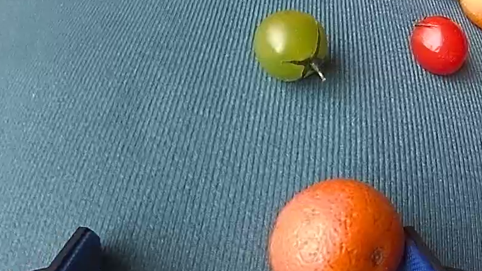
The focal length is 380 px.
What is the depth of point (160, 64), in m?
0.165
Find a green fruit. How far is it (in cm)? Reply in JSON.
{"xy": [288, 38], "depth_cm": 14.1}
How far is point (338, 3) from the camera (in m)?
0.190
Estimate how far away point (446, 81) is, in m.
0.160
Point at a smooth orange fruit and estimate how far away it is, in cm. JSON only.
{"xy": [336, 245], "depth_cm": 8.9}
